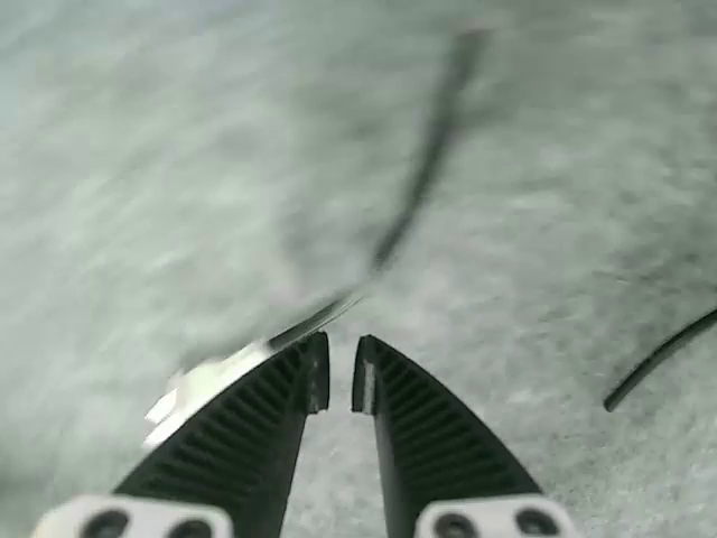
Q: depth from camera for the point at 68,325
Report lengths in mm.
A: About 189 mm
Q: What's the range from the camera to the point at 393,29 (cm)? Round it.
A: About 13 cm
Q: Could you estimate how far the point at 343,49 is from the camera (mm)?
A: About 136 mm
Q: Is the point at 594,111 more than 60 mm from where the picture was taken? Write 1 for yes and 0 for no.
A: 1
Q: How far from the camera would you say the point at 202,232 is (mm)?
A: About 167 mm
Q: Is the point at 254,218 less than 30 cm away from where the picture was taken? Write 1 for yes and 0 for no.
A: 1
